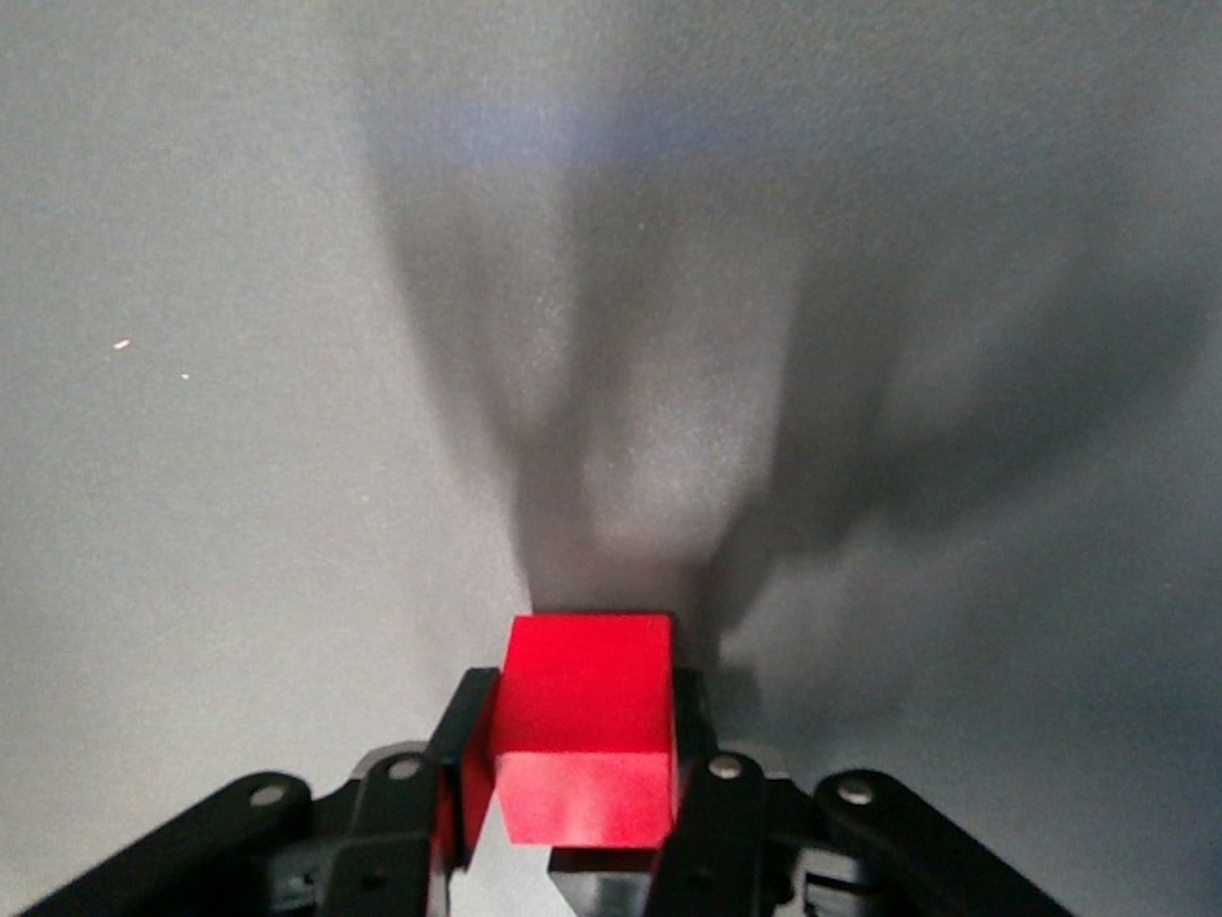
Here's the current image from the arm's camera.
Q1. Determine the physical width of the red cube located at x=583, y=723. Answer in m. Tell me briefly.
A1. Width-wise, the red cube located at x=583, y=723 comes in at 0.034 m.

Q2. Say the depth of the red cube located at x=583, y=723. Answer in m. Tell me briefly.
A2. In camera coordinates, the red cube located at x=583, y=723 has a depth of 0.141 m.

